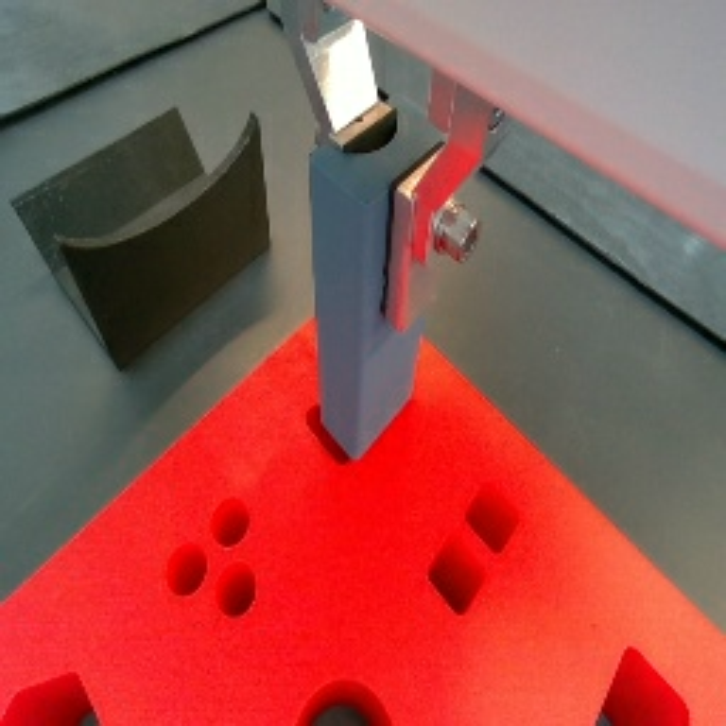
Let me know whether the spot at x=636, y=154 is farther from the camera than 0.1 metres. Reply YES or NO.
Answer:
NO.
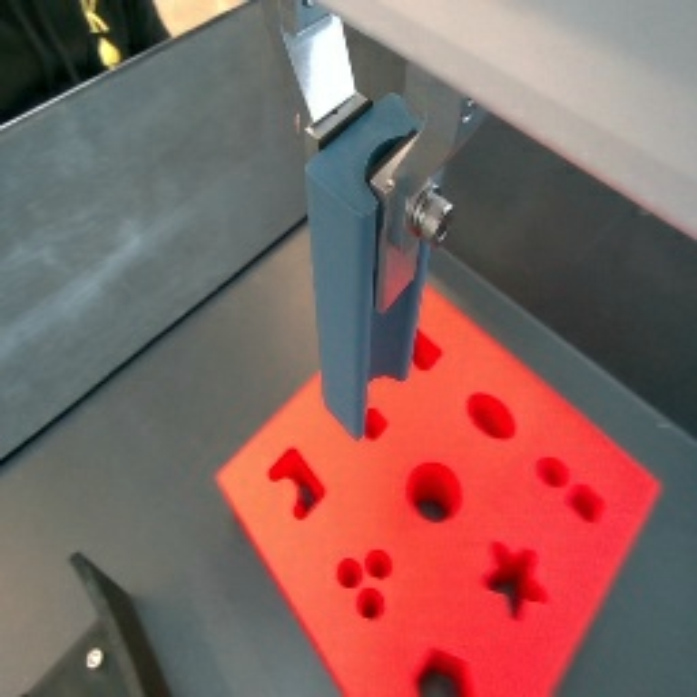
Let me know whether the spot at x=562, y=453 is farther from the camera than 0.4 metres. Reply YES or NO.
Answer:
NO.
